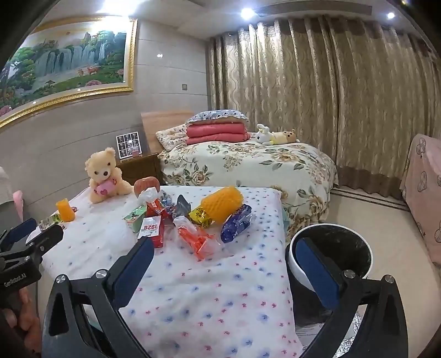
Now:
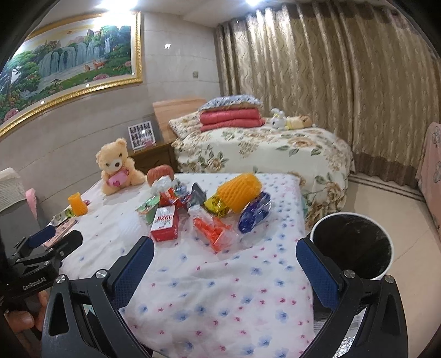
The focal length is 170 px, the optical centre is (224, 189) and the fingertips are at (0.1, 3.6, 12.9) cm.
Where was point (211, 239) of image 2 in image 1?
[195, 248]
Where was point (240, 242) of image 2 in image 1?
[222, 251]
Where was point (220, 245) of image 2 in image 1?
[203, 253]
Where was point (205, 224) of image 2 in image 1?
[190, 234]
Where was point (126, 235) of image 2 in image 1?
[113, 242]
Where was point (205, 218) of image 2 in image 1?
[190, 228]
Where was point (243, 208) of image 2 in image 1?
[225, 219]
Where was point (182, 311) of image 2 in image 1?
[168, 314]
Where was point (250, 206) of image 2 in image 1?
[231, 217]
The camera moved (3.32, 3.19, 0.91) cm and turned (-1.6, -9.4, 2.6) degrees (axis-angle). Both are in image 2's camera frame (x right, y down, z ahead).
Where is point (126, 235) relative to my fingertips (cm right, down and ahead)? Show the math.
In image 1: (113, 242)
Lens distortion: too large to triangulate
Estimated depth ≈ 28.5 cm
Right of the camera ≈ -19.3 cm
Down from the camera ≈ 9.1 cm
From the fingertips = (right, down, depth) − fingertips = (-19.3, 9.1, 28.5) − (0.1, 3.6, 12.9) = (-19.4, 5.5, 15.6) cm
Would closing now pinch that exact spot? no
